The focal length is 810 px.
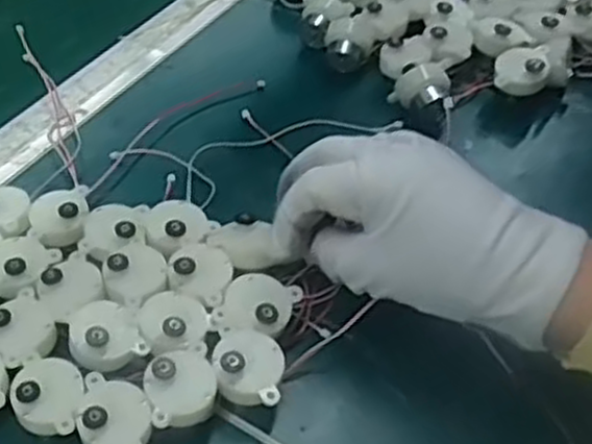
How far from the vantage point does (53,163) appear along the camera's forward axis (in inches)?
18.77

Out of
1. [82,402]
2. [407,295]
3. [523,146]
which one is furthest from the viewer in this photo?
[523,146]

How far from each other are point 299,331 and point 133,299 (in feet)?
0.278

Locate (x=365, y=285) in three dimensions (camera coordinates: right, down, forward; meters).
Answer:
(0.031, 0.029, 0.387)

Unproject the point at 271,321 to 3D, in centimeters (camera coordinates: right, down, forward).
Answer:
(-1.2, 4.6, 37.8)

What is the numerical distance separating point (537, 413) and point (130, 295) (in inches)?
7.58

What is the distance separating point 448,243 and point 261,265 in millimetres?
92

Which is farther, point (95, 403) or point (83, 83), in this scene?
point (83, 83)

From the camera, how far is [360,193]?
1.217ft

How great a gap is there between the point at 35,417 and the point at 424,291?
0.179 m

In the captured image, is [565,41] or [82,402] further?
[565,41]

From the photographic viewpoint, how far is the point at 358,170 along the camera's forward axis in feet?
1.224

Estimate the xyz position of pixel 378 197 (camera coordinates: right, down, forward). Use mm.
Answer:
(35, -11, 369)

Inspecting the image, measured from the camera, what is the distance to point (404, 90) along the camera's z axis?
0.526 metres

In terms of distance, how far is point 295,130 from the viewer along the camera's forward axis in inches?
19.96

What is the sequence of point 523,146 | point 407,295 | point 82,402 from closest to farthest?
point 82,402, point 407,295, point 523,146

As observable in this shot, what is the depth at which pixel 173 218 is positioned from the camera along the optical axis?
41.4 cm

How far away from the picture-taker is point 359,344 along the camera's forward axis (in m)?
0.412

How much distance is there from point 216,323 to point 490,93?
267 millimetres

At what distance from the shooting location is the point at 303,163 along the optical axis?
15.82 inches

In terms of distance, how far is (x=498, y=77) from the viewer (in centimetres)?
53.4

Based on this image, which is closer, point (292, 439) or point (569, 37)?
point (292, 439)

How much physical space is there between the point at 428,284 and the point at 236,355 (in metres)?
0.091
